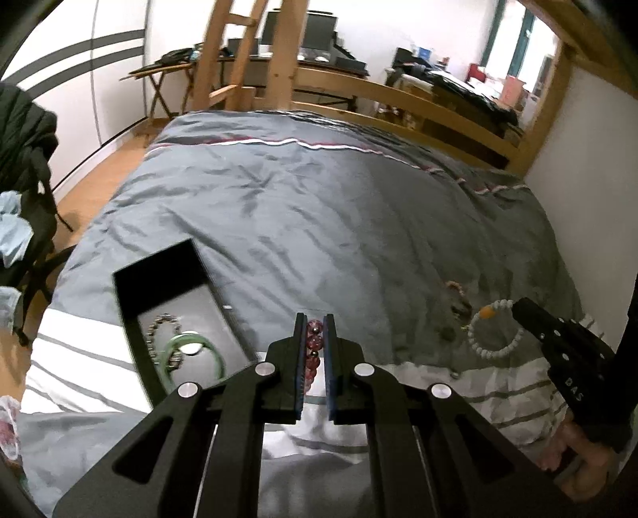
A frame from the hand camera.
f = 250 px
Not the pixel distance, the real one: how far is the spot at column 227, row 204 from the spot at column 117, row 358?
11.9 inches

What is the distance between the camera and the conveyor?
I don't see any conveyor in this image.

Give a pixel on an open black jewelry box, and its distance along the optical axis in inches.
column 167, row 295, 11.3 inches

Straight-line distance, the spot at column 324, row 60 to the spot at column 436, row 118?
My estimate is 43.3 inches.

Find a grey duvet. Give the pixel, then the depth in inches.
column 319, row 223, 15.7 inches

